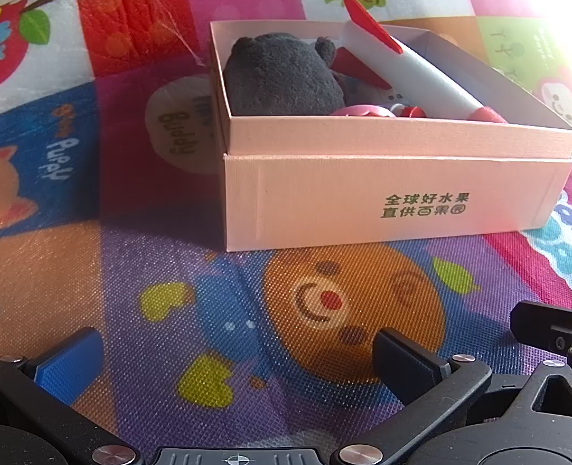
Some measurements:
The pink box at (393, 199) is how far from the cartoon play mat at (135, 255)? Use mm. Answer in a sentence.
Taking depth into account, the cartoon play mat at (135, 255) and the pink box at (393, 199) are 125mm apart.
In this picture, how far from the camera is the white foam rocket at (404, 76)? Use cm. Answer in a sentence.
Along the camera's viewing axis, the white foam rocket at (404, 76) is 24.9cm out.
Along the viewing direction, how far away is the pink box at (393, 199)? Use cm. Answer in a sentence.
The camera is separated from the pink box at (393, 199) by 19.3cm.
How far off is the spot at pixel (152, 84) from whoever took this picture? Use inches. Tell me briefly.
The depth of the spot at pixel (152, 84) is 13.2in.
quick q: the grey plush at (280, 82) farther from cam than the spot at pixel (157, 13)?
No
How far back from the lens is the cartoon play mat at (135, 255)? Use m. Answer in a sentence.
Seen from the camera, the cartoon play mat at (135, 255) lies at a depth of 0.190m.
